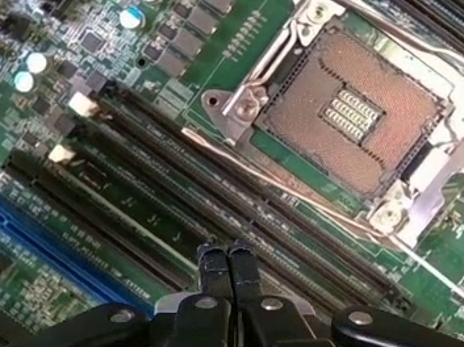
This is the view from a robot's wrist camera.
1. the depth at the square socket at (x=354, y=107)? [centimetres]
About 20.4 cm.
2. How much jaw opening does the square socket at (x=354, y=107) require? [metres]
About 0.058 m.
